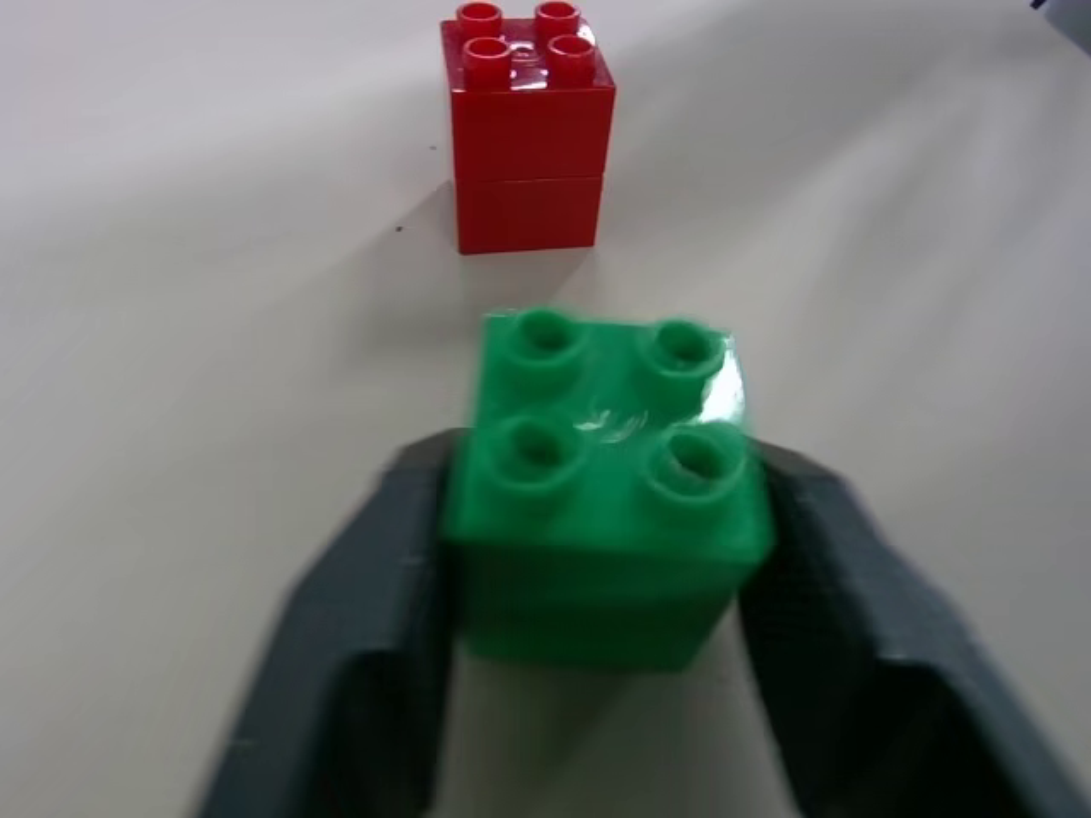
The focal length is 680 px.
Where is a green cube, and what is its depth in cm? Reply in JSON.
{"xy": [607, 527], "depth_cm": 7.1}
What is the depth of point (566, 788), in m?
0.076
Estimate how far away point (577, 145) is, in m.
0.133
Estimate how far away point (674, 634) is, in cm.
8.4
